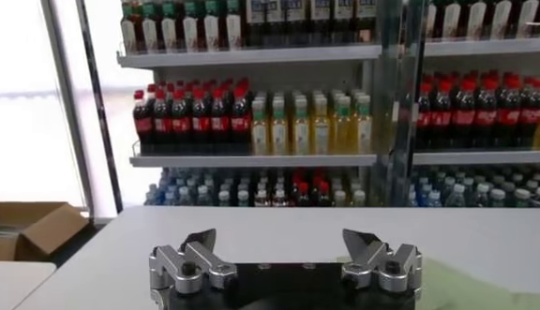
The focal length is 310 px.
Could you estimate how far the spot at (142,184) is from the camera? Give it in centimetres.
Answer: Approx. 180.5 centimetres.
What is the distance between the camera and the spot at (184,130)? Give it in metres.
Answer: Approx. 1.101 metres.
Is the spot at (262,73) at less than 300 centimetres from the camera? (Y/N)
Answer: Y.
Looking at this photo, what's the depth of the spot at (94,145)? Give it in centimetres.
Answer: Approx. 183.8 centimetres.
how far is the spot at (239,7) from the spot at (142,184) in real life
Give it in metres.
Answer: Approx. 1.221 metres.
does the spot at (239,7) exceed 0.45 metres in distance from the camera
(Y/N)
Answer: Y.
